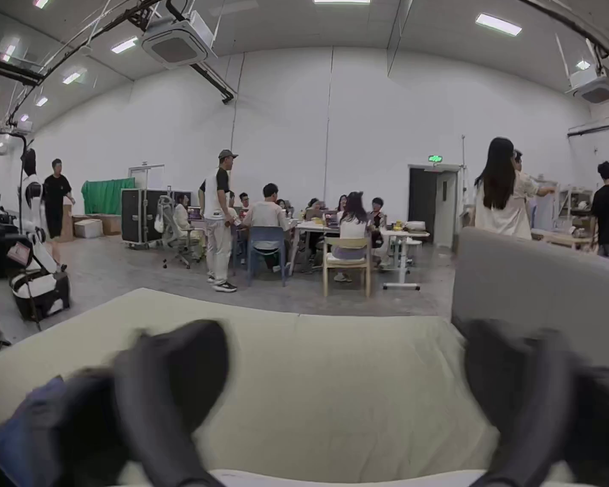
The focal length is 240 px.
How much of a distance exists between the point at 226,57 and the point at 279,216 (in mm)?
6054

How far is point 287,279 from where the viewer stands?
357.5cm

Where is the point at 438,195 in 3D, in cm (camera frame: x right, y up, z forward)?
(382.8, 133.6, 616.3)

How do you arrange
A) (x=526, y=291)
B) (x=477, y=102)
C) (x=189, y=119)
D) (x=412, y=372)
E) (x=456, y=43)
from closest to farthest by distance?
(x=526, y=291) < (x=412, y=372) < (x=456, y=43) < (x=477, y=102) < (x=189, y=119)

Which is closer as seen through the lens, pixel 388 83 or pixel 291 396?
pixel 291 396

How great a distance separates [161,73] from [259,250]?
768.4 cm

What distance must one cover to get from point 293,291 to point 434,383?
2.454 metres

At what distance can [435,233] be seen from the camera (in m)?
6.439

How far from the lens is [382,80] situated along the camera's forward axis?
5.157m

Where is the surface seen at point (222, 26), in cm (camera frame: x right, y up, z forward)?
(-234.6, 519.1, 420.6)

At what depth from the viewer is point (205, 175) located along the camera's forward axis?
20.704 feet

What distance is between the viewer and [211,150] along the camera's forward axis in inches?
243.20

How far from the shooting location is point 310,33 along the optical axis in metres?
4.639

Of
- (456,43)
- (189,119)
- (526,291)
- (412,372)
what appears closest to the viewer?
(526,291)

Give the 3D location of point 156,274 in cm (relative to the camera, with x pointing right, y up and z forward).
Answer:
(-227.6, -51.8, 332.7)

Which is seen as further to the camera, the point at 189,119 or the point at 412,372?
the point at 189,119

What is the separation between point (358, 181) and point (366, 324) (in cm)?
504.3

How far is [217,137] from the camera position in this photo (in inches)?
240.02

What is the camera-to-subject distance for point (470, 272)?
0.954m

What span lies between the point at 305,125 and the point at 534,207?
8.104 meters

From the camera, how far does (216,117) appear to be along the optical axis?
6011mm

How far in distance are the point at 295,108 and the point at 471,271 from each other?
6.029 metres
